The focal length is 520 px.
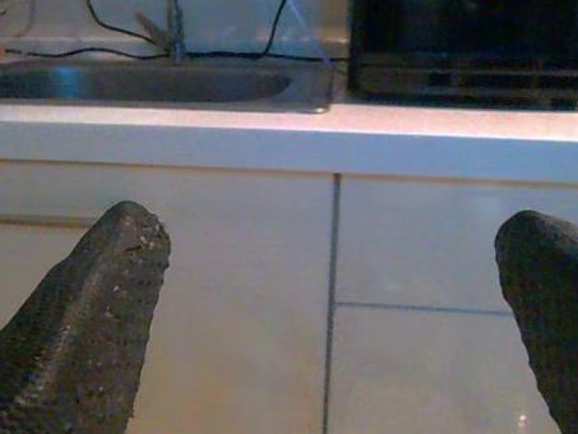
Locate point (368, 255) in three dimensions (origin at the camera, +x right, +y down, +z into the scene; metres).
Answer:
(0.070, 0.034, 0.461)

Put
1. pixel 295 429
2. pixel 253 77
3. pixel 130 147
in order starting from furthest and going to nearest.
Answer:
pixel 253 77
pixel 295 429
pixel 130 147

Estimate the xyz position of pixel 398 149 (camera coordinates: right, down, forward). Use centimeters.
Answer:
(8.8, -5.4, 41.5)

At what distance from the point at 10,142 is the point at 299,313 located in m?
0.30

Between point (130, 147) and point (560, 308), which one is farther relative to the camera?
point (130, 147)

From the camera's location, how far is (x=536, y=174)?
0.41 m

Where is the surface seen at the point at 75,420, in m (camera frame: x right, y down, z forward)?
(-0.026, 0.025, 0.064)

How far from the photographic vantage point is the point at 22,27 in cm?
88.0

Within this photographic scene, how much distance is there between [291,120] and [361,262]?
14.0 cm

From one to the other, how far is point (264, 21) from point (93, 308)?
0.84 meters

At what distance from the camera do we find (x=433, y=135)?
0.41 m

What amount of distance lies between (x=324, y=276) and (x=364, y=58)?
22.5 centimetres

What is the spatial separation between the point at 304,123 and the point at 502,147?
16.2cm

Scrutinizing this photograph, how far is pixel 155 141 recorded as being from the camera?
0.43m

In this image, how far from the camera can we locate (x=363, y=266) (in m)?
0.47

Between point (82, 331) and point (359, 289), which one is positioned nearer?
point (82, 331)

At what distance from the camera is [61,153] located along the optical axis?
43.7 centimetres

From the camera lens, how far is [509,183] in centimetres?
42.0

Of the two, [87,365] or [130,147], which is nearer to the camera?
[87,365]

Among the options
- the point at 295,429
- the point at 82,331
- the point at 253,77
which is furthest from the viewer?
the point at 253,77

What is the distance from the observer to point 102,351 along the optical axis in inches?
2.81

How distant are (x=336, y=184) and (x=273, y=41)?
0.50m

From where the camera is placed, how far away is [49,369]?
61 millimetres
